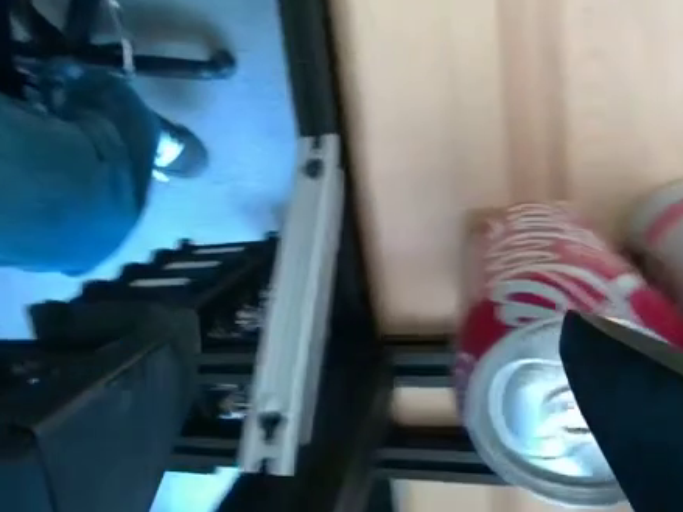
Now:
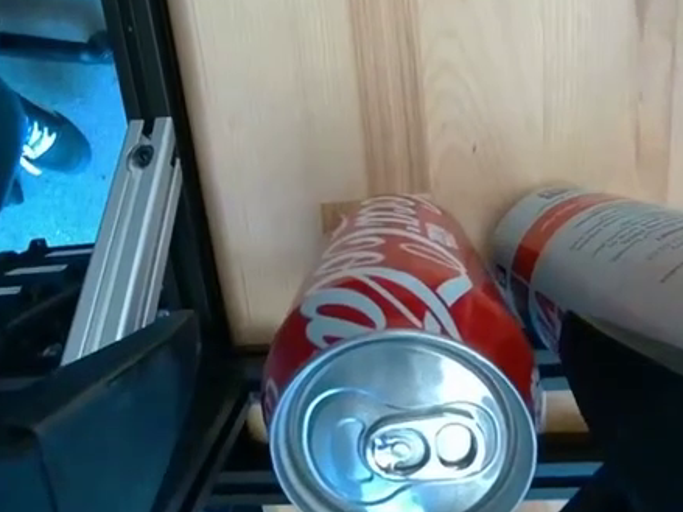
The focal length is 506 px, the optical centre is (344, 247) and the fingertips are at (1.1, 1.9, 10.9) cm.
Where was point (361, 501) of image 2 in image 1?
[541, 456]
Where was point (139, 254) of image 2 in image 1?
[318, 257]
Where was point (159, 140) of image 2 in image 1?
[327, 155]
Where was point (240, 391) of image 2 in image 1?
[389, 375]
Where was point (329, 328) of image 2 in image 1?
[518, 311]
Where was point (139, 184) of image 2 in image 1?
[310, 194]
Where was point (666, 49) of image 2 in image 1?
out of view
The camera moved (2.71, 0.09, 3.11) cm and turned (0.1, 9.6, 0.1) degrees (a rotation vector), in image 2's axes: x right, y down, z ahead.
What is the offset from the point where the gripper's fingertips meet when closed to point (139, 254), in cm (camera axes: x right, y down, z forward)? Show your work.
Match in image 1: (318, 257)
Lens distortion: small
Corrected for the turn = (318, 257) rotated by (-0.1, -9.6, -0.1) degrees = (231, 258)
Shift in x = 231 − 139 = 92 px
Pixels from centre = 231 − 344 = -113 px
Depth = (focal length × move right − pixels from centre × move ahead) / shift = (506 × 2.71 − (-113) × 3.11) / 92 = (1371.26 − (-351.43)) / 92 = 1722.69 / 92 = 18.7 cm
Right of the camera = (x − centre x) × depth / focal length = (139 − 344) × 18.7 / 506 = -7.6 cm
Down from the camera = (y − centre y) × depth / focal length = (254 − 247) × 18.7 / 506 = 0.3 cm
Offset = (right, down, depth) − fingertips = (-7.6, 0.3, 18.7) − (1.1, 1.9, 10.9) = (-8.7, -1.6, 7.8) cm
Between the fingers? no
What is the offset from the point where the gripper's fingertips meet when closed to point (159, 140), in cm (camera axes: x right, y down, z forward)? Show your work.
Match in image 1: (327, 155)
Lens distortion: small
Corrected for the turn = (327, 155) rotated by (-0.1, -9.6, -0.1) degrees = (241, 154)
Shift in x = 241 − 159 = 82 px
Pixels from centre = 241 − 344 = -103 px
Depth = (focal length × move right − pixels from centre × move ahead) / shift = (506 × 2.71 − (-103) × 3.11) / 82 = (1371.26 − (-320.33)) / 82 = 1691.59 / 82 = 20.6 cm
Right of the camera = (x − centre x) × depth / focal length = (159 − 344) × 20.6 / 506 = -7.5 cm
Down from the camera = (y − centre y) × depth / focal length = (140 − 247) × 20.6 / 506 = -4.4 cm
Offset = (right, down, depth) − fingertips = (-7.5, -4.4, 20.6) − (1.1, 1.9, 10.9) = (-8.6, -6.3, 9.7) cm
Between the fingers? no
